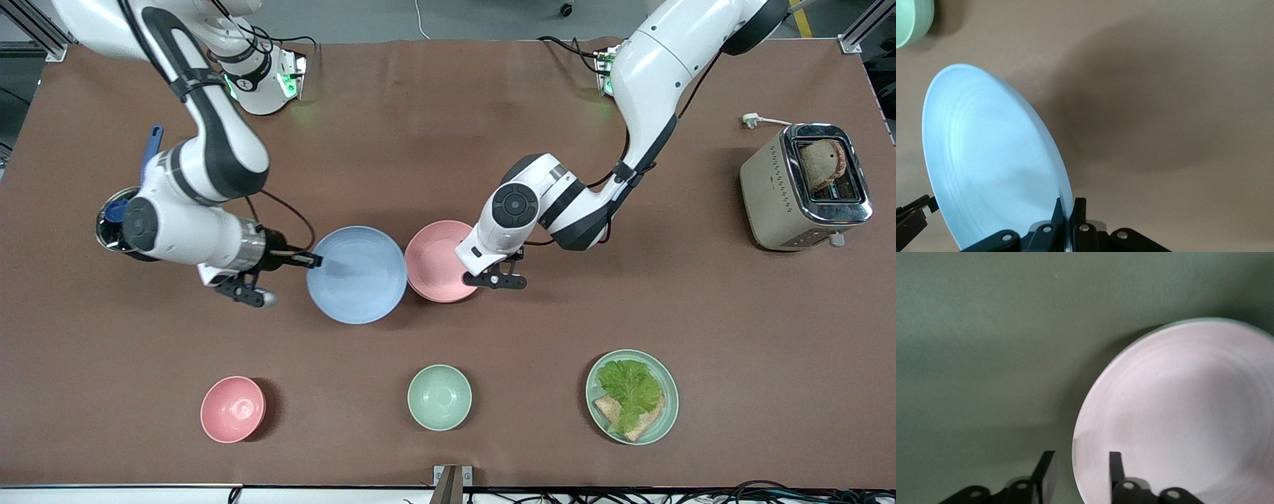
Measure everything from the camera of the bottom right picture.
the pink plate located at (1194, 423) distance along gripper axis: 6 cm
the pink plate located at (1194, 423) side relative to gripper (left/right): right
